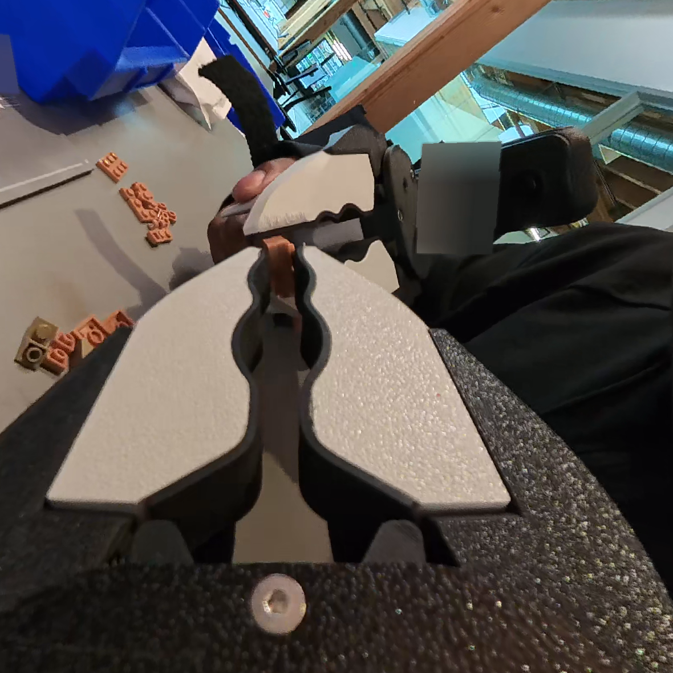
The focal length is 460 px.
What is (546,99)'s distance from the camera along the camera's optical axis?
167.70 inches

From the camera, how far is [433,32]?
5.056 ft

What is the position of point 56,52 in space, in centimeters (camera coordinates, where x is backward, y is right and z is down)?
(-21.4, -14.9, -15.1)

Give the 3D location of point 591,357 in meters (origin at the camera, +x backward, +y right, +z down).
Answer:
(-0.325, 0.162, 0.012)

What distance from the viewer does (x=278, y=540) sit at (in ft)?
0.713

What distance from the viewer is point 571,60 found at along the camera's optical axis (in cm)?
346.7

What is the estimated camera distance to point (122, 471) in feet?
0.214

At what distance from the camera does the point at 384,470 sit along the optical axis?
0.232 ft

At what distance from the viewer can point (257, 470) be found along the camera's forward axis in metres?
0.080

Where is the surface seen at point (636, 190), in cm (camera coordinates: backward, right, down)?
(-412.6, 249.5, -126.1)

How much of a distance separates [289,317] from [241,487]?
0.309 meters

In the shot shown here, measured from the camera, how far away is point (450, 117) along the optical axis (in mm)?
4832

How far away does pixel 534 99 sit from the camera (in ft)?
14.271
